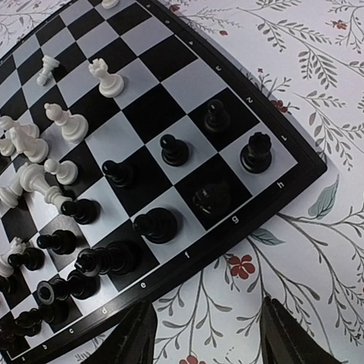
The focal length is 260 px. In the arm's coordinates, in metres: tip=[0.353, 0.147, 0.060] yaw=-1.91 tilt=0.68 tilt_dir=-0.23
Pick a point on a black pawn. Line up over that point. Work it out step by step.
Black pawn: pixel (174, 150)
Spot straight below the gripper: (214, 288)
Error right in the image ≈ -0.017 m
Error up in the image ≈ 0.076 m
Image right, in the arm's axes = (cos(yaw), sin(yaw)) = (cos(-1.91), sin(-1.91)) = (-0.333, -0.943)
Image up, in the arm's axes = (-sin(yaw), cos(yaw)) = (0.943, -0.333)
Move = error right × image right + error up × image up = -0.017 × (-0.333, -0.943) + 0.076 × (0.943, -0.333) = (0.077, -0.009) m
Goal = tip + move = (0.353, 0.147) + (0.077, -0.009) = (0.430, 0.138) m
Distance to move = √(0.077² + (-0.009)²) = 0.078 m
Lined up to begin with (within 0.02 m)? 0.078 ≥ 0.02, so no
